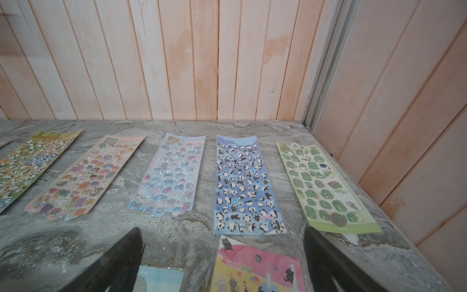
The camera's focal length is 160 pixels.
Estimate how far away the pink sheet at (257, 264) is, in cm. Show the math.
Actual size ≈ 9.9 cm
Endpoints: (215, 264), (300, 264)
Size in pixels = 300 - 215 = 85 px
Distance = focal length · actual size / size in pixels = 160 · 9.9 / 85 = 18.6 cm
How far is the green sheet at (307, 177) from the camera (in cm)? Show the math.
Actual size ≈ 20.4 cm
Endpoints: (279, 141), (352, 234)
Size in pixels = √((352 - 279)² + (234 - 141)²) = 118 px
Distance = focal length · actual size / size in pixels = 160 · 20.4 / 118 = 27.7 cm
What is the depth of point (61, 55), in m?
0.426
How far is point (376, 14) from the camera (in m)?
0.321
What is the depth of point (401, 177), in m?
0.269
